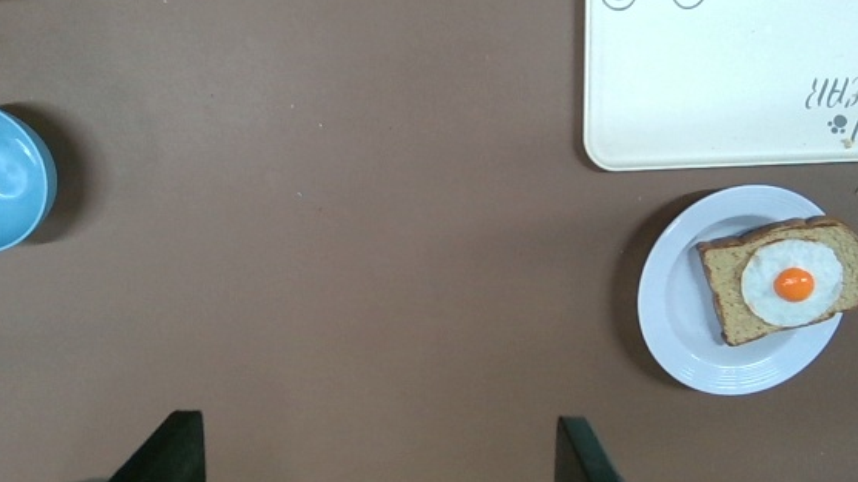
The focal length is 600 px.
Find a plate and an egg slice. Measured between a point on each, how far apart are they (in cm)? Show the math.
Plate: at (680, 324), depth ≈ 61.7 cm
Egg slice: at (792, 277), depth ≈ 57.2 cm
Offset across the image ≈ 10.4 cm
Depth offset = 61.7 - 57.2 = 4.5 cm
Total distance = √(offset across the image² + depth offset²) = √(10.4² + 4.5²) = 11.3 cm
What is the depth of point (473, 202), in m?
0.600
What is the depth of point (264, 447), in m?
0.633
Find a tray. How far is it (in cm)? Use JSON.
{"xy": [747, 0], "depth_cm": 57.7}
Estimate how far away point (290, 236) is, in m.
0.595
